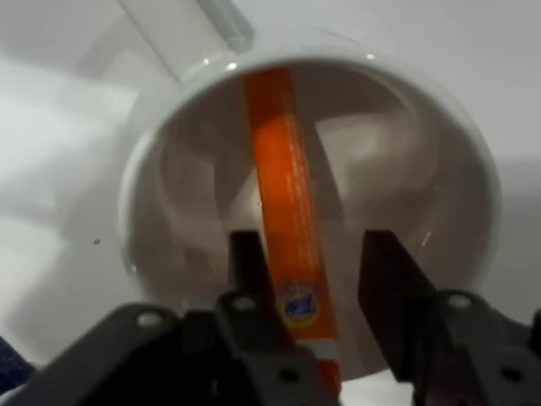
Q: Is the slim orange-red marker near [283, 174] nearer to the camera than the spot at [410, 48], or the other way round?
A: slim orange-red marker near [283, 174]
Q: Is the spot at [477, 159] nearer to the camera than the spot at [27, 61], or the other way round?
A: spot at [477, 159]
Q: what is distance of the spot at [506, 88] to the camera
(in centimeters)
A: 24.7
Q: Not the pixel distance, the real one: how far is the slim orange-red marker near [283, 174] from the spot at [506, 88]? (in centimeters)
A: 10.0
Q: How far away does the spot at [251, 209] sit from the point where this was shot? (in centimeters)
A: 23.5
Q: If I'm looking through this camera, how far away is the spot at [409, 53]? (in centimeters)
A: 24.1
